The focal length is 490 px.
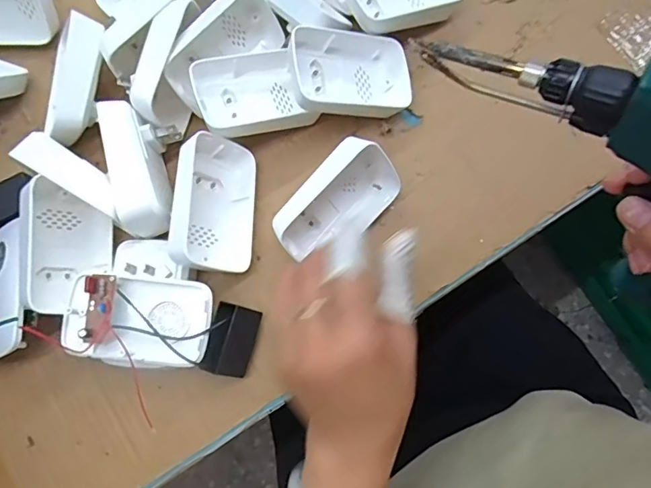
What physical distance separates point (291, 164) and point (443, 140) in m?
0.121

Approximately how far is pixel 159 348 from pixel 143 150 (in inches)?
5.39

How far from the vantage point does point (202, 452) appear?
1.154ft

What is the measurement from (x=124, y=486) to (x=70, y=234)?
18.5 cm

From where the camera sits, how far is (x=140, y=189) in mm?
334

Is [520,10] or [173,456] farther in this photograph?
[520,10]

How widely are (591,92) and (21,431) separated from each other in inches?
16.24

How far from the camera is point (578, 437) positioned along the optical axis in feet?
0.969

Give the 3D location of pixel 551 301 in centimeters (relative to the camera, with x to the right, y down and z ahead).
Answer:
(52.1, 13.2, 113.5)

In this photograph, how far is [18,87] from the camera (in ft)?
1.304

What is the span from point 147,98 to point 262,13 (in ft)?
0.385

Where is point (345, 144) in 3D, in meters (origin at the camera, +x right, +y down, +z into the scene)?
(0.014, -0.070, 0.347)

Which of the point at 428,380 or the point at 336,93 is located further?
the point at 428,380

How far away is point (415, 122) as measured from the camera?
393mm

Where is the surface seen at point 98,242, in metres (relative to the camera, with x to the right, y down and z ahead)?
(-0.174, -0.001, 0.379)

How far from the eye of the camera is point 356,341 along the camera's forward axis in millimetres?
257

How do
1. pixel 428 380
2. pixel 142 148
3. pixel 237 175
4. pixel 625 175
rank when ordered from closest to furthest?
pixel 625 175
pixel 142 148
pixel 237 175
pixel 428 380

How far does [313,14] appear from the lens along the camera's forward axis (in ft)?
1.186

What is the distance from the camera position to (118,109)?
346 mm

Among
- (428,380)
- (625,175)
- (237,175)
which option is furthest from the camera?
(428,380)

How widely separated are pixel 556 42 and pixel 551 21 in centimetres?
2.1

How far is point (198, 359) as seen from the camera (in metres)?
0.330

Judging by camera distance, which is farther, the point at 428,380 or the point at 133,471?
the point at 428,380
